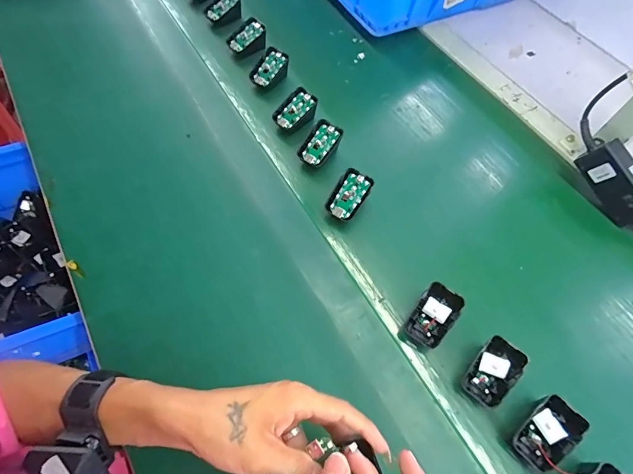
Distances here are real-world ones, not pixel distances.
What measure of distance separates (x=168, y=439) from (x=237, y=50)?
60.3 cm

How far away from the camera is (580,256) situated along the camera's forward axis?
1.628 ft

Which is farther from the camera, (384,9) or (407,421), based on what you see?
(384,9)

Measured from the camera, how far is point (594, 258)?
1.623ft

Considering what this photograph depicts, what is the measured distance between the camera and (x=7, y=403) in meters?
0.298

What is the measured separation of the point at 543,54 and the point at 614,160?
0.336 meters

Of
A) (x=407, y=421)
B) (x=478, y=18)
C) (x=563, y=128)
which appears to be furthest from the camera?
(x=478, y=18)

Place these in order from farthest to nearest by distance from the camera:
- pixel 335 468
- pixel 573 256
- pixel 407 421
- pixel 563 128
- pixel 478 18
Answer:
pixel 478 18, pixel 563 128, pixel 573 256, pixel 407 421, pixel 335 468

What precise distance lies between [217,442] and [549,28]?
37.11 inches

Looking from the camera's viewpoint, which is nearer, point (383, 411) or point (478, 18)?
point (383, 411)

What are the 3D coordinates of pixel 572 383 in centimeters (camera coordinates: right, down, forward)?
(32.6, 18.7, 46.3)

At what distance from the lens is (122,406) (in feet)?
0.911

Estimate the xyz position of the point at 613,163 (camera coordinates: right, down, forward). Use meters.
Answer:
(0.394, -0.098, 0.483)

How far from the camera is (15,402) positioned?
0.977 feet

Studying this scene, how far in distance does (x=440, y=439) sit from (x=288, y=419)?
0.629 feet

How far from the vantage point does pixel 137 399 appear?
0.277 m

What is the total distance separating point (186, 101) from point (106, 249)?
0.266 m

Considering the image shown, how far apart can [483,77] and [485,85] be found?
24 millimetres

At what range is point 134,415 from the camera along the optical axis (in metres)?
0.276

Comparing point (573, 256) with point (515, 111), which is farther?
point (515, 111)

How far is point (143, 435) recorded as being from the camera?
282 millimetres

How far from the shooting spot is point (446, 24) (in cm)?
73.2

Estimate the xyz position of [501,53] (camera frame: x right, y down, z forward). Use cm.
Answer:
(35.7, -35.4, 70.1)
